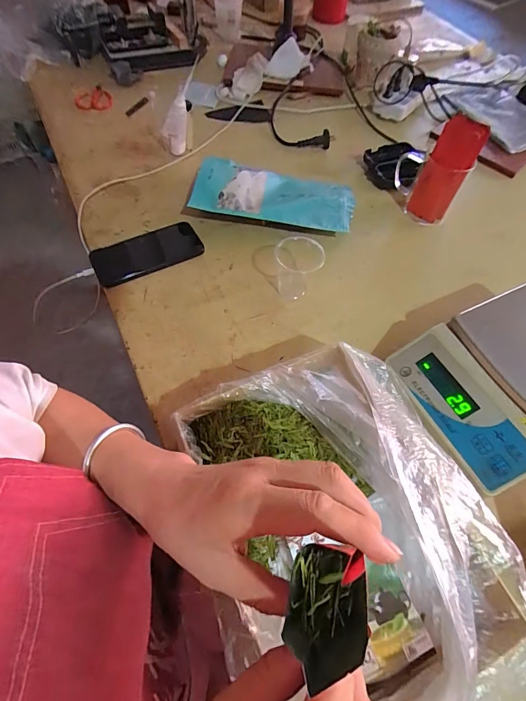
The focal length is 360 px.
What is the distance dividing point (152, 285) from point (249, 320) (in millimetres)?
154

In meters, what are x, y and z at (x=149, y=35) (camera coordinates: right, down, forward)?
(-0.239, -0.661, 0.768)

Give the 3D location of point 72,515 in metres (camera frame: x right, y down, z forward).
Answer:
(-0.122, 0.106, 0.231)

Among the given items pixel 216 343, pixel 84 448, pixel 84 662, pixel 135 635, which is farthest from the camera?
pixel 216 343

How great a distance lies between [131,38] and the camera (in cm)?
74.3

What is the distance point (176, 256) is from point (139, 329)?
0.14m

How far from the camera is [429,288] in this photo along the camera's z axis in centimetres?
55.2

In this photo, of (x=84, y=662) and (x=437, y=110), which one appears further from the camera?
(x=437, y=110)

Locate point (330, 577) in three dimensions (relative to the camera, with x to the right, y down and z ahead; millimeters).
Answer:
(33, 110, 171)

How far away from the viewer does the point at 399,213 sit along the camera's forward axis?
2.131 feet

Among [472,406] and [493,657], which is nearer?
[493,657]

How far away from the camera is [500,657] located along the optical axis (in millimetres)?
263

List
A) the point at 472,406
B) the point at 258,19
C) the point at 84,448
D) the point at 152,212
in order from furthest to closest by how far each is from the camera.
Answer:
the point at 258,19, the point at 152,212, the point at 472,406, the point at 84,448

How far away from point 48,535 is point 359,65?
102.5 centimetres

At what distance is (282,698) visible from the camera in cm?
16.8

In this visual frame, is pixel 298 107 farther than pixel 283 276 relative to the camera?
Yes

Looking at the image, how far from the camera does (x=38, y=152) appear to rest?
152.1 cm

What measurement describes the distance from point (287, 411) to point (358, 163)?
553 millimetres

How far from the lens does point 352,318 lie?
519mm

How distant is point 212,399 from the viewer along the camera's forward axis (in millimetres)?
372

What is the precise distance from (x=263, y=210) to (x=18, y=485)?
1.608ft

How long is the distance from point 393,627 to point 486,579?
91 mm

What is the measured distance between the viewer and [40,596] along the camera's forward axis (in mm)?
196
